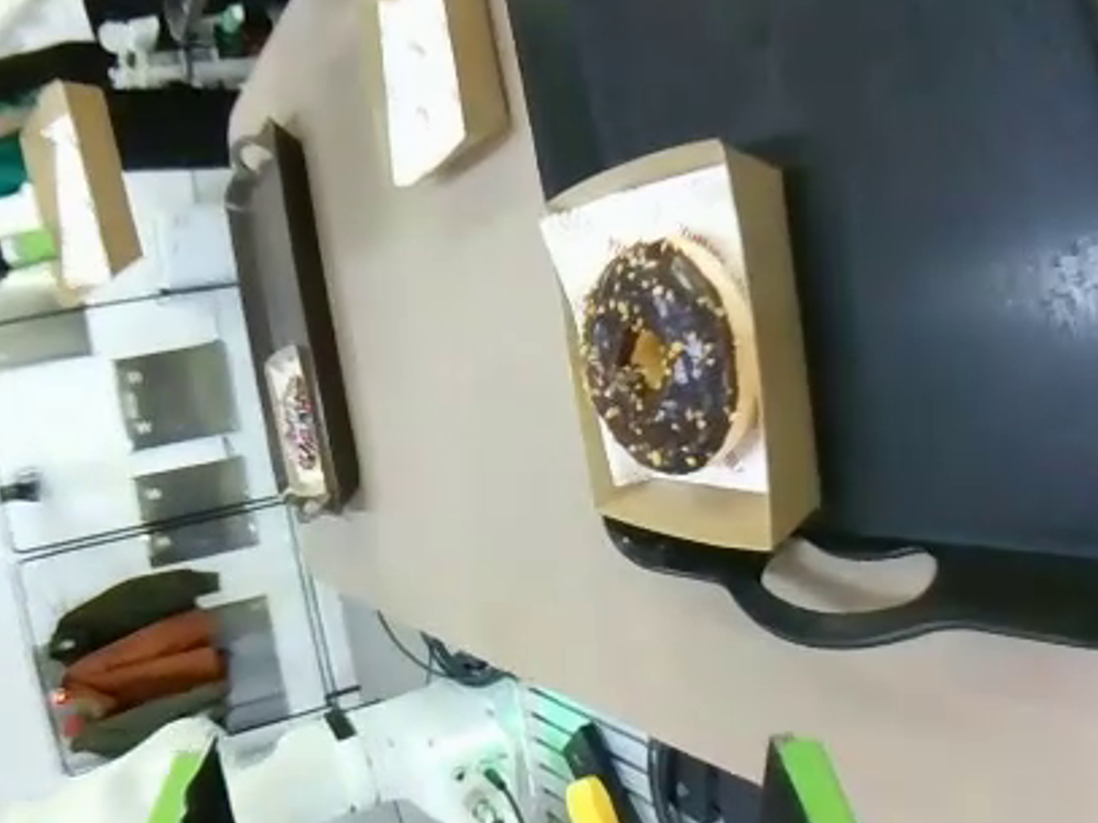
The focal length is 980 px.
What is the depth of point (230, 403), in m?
4.444
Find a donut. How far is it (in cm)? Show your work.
Location: (667, 335)
Opposite edges: (647, 241), (689, 469)
Apparent size = sqrt((689 - 647)^2 + (469 - 241)^2) = 232 px
Real size ≈ 9.1 cm
Distance from the camera = focal length * real size / apparent size = 980 * 9.1 / 232 = 38.4 cm
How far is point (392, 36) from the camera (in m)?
0.596
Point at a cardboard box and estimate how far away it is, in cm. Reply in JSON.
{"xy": [74, 163], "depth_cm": 61.0}
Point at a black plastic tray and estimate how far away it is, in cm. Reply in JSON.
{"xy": [859, 1], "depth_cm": 27.7}
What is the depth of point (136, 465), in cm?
426.4
